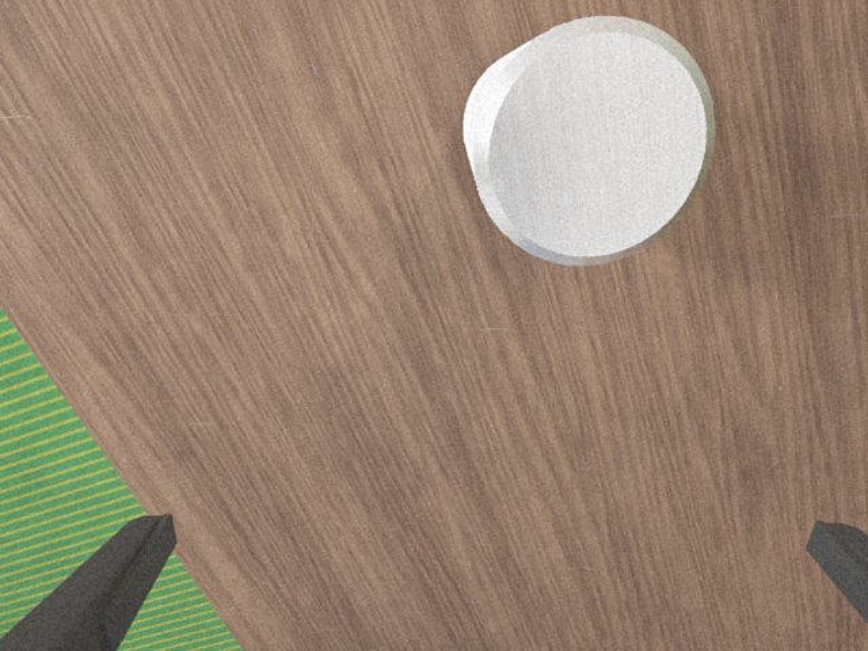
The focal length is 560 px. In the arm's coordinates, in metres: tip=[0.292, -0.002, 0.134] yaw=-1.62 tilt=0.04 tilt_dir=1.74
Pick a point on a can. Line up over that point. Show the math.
Can: pixel (590, 140)
Spot straight below the gripper: (462, 209)
Gap right in the picture ≈ 0.031 m
Gap up in the picture ≈ 0.044 m
Picture right, in the arm's axes = (cos(yaw), sin(yaw)) = (cos(-1.62), sin(-1.62)) = (-0.049, -0.999)
Picture up, in the arm's axes = (-sin(yaw), cos(yaw)) = (0.999, -0.049)
Move = gap right × picture right + gap up × picture up = 0.031 × (-0.049, -0.999) + 0.044 × (0.999, -0.049) = (0.042, -0.033) m
Target = tip + move = (0.292, -0.002) + (0.042, -0.033) = (0.334, -0.035) m
Distance to move = √(0.042² + (-0.033)²) = 0.053 m
Lined up to begin with (within 0.02 m)? 0.053 ≥ 0.02, so no
